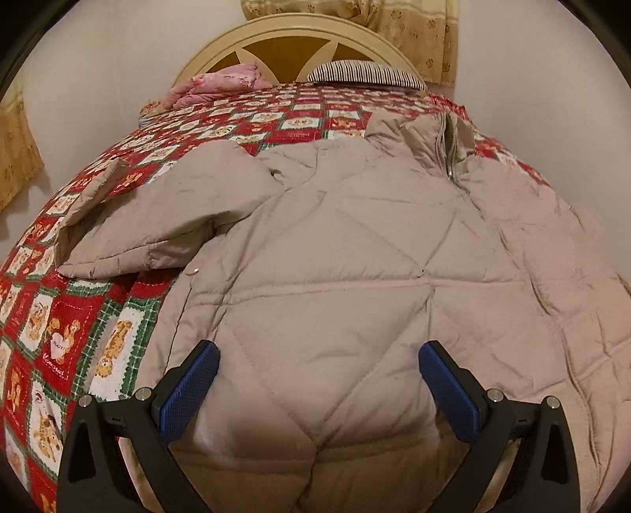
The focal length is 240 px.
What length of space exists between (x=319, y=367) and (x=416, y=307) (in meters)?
0.056

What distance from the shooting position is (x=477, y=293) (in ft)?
0.394

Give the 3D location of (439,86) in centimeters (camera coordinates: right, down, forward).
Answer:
(84.1, -126.8, 113.8)

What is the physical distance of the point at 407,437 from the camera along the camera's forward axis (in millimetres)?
72

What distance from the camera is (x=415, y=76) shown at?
110.0 centimetres

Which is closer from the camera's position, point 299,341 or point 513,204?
point 299,341

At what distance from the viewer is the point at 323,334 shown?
101 millimetres

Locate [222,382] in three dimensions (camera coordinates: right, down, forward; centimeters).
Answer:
(-4.0, 4.7, 8.9)

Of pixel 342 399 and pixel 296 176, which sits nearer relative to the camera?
pixel 342 399

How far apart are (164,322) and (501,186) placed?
37.4 centimetres

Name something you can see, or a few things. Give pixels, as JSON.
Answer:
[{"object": "headboard", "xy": [292, 43]}]

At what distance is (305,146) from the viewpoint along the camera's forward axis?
9.71 inches

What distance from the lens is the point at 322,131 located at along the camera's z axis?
0.357 metres

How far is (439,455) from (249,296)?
0.112 meters

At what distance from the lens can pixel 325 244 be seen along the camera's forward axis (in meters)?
0.140

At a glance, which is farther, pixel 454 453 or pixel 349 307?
pixel 349 307

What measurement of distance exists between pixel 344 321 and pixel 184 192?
0.526ft

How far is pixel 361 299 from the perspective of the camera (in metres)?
0.114
